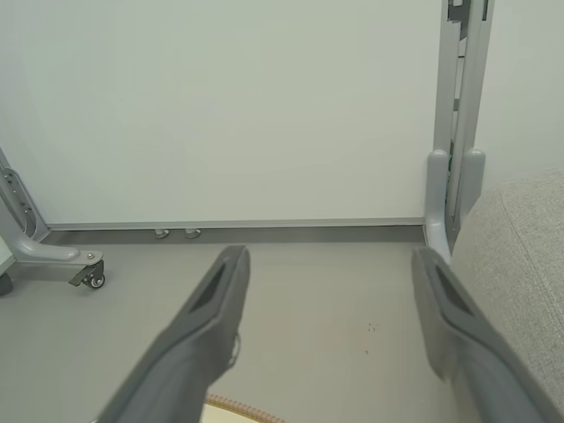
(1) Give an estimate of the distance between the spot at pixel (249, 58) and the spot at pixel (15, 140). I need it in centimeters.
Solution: ~58.1 cm
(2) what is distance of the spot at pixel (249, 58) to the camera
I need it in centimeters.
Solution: Somewhere near 76.2 cm.
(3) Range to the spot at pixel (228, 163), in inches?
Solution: 34.9 in from the camera.
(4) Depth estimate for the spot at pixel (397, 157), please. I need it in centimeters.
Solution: Estimated at 80.8 cm.
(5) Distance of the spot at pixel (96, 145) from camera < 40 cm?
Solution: no
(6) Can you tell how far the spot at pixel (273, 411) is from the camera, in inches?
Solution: 24.8 in from the camera.
